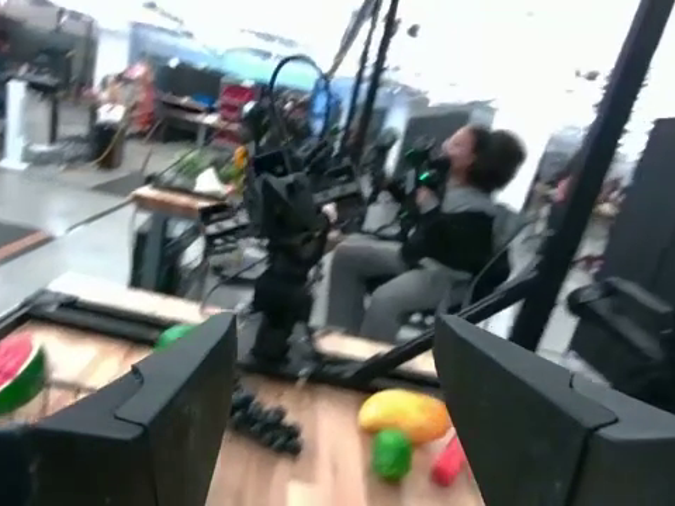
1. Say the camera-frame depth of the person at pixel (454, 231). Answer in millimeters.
1781 mm
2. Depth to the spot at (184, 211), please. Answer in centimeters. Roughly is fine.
169 cm
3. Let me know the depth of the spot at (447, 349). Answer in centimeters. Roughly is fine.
10 cm
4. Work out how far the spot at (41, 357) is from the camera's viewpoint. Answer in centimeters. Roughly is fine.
53 cm
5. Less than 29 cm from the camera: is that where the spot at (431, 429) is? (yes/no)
No
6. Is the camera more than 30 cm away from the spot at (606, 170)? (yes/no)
Yes
